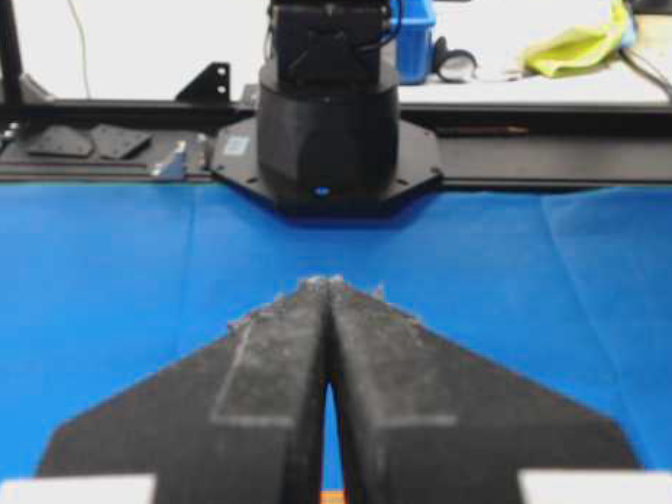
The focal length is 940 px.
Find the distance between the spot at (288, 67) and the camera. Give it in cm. 65.9
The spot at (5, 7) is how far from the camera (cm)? 80.9
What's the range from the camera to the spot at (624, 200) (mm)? 739
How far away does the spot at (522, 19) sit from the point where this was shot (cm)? 125.3
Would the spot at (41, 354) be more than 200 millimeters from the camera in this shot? Yes.
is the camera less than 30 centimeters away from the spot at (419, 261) No.
